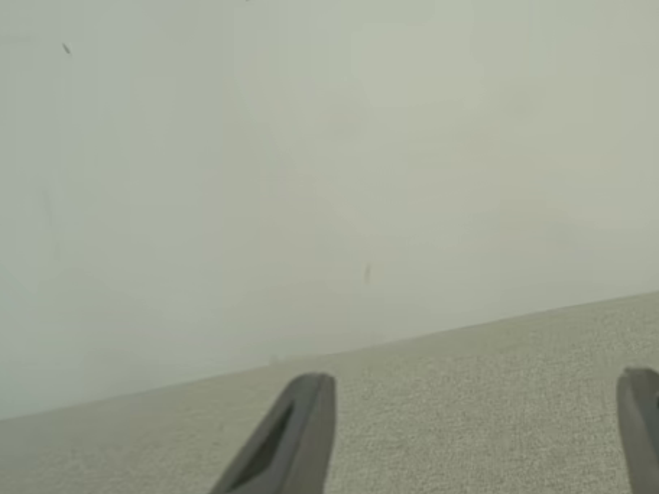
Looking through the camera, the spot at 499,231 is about 63.2 cm away.
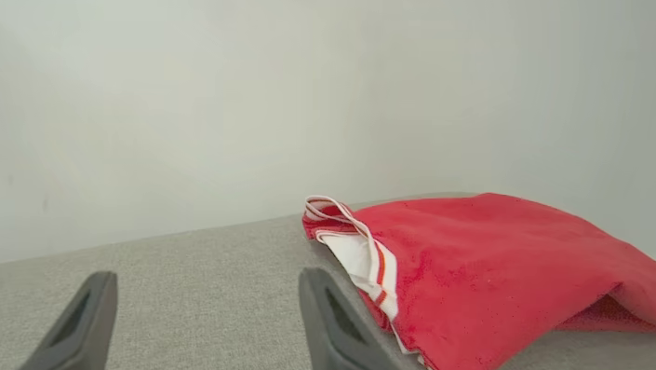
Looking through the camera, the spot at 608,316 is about 28.3 cm away.
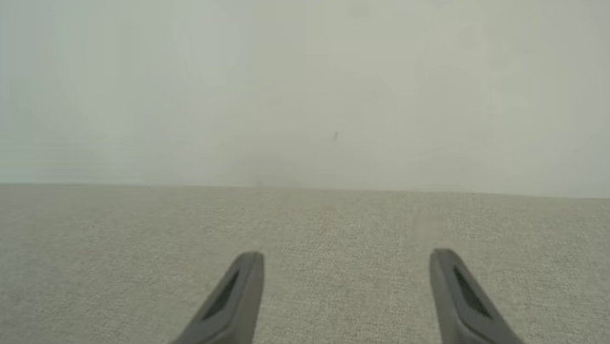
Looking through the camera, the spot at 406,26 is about 48.6 cm away.
